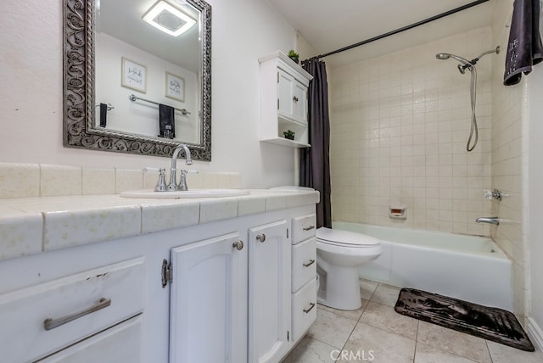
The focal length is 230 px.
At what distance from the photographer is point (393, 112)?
2.63 metres

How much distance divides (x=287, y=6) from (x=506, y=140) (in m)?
1.97

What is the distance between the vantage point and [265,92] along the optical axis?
1.75 meters

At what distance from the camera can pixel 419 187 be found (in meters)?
2.48

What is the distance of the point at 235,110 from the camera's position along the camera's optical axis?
157cm

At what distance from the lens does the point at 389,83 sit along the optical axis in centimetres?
265

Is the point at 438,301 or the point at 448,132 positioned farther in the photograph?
the point at 448,132

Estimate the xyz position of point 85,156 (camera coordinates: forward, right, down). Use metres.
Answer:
(0.90, -0.72, -0.10)

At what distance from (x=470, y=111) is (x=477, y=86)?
24cm

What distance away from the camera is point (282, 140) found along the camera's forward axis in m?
1.79

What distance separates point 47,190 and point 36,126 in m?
0.22

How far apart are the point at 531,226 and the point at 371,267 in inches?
44.3

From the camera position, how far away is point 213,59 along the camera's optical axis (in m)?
1.42

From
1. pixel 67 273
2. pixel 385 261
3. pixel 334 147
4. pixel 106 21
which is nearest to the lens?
pixel 67 273

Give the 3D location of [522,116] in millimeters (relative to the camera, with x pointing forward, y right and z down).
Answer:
(1458, 1556, -403)

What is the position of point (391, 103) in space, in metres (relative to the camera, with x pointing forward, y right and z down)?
(2.63, 1.35, -0.87)

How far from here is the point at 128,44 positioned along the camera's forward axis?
3.45 ft

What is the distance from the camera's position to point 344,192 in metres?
2.93

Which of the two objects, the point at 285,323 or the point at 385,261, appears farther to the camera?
the point at 385,261

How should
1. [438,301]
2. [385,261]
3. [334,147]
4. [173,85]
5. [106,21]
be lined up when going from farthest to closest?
[334,147] > [385,261] > [438,301] > [173,85] > [106,21]

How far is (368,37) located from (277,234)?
2330 mm

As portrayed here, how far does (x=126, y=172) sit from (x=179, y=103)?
0.47 meters

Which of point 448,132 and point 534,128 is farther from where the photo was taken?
point 448,132
